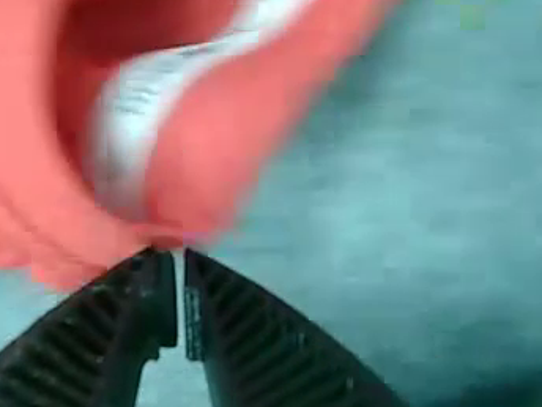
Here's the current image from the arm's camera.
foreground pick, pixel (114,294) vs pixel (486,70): pixel (114,294)
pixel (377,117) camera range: 7in
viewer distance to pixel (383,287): 7in
